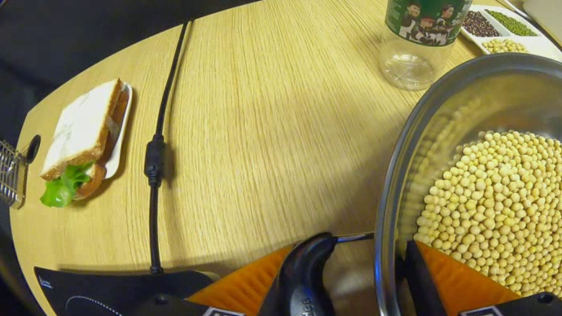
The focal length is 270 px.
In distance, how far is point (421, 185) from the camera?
142mm

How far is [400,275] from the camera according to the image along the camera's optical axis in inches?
4.12

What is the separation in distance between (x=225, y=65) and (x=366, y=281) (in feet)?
0.875

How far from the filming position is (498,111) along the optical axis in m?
0.133

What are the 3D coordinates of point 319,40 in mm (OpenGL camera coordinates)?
(37, 150, -260)

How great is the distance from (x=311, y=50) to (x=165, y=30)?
26.7 centimetres

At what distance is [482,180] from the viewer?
137mm

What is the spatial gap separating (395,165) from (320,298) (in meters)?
0.080

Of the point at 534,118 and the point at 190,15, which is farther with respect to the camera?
the point at 190,15

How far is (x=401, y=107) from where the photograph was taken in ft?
0.660

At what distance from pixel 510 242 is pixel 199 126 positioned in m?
0.275

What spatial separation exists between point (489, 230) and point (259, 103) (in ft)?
0.724

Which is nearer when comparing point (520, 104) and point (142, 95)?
point (520, 104)

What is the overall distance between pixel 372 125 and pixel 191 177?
0.158 m

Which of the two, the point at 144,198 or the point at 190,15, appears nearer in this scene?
the point at 144,198

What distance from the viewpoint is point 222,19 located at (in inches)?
12.69

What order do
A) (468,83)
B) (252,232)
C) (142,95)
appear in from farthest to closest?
(142,95), (252,232), (468,83)

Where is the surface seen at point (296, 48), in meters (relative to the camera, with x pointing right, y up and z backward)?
(0.012, 0.135, -0.259)

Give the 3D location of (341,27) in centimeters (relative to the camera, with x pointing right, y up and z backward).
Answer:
(6.4, 17.8, -26.6)

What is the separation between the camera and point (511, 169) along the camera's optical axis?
13.4cm

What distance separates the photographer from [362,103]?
8.27 inches

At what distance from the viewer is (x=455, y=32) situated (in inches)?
5.60

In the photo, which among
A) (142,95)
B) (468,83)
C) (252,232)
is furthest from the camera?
(142,95)
